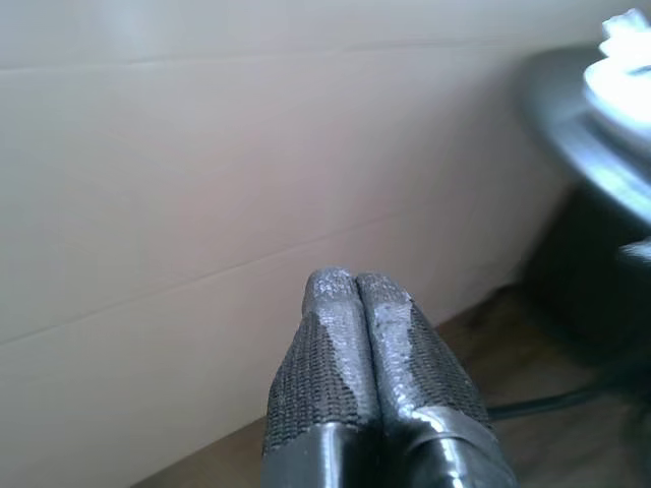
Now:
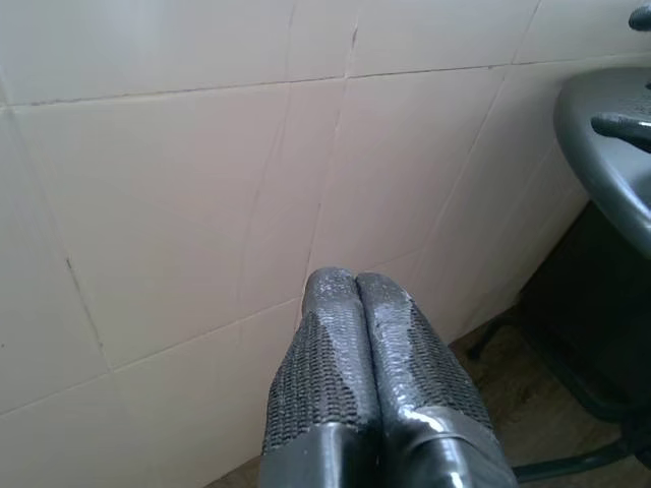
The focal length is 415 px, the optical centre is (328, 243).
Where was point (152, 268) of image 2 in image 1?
[273, 170]
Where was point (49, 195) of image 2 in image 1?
[236, 100]
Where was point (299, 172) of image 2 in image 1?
[374, 114]
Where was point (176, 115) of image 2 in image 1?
[314, 58]
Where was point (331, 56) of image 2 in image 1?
[406, 32]
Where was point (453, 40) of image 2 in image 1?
[483, 30]
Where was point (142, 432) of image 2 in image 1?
[230, 321]
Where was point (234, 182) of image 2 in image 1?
[334, 114]
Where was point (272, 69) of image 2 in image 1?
[371, 36]
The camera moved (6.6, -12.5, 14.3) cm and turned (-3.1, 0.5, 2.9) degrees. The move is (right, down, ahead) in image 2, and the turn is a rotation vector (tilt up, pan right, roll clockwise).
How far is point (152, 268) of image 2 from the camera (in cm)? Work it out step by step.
In image 1: (273, 170)
Lens distortion: small
With the camera's turn undone = (273, 170) rotated by (3.1, -0.5, -2.9) degrees = (264, 150)
Disparity in y = 150 - 268 = -118 px
Pixels from centre = 150 - 243 = -93 px
Depth = (focal length · move down - pixels from centre · move ahead) / disparity = (415 · (-12.5) - (-93) · 14.3) / (-118) = (-5187.5 - (-1329.9)) / (-118) = -3857.6 / (-118) = 32.7 cm
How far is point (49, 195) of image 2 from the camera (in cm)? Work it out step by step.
In image 1: (236, 100)
Lens distortion: small
With the camera's turn undone = (236, 100) rotated by (3.1, -0.5, -2.9) degrees = (222, 79)
Disparity in x = 222 - 49 = 173 px
Pixels from centre = 222 - 328 = -106 px
Depth = (focal length · move right - pixels from centre · move ahead) / disparity = (415 · 6.6 - (-106) · 14.3) / 173 = (2739 - (-1515.8)) / 173 = 4254.8 / 173 = 24.6 cm
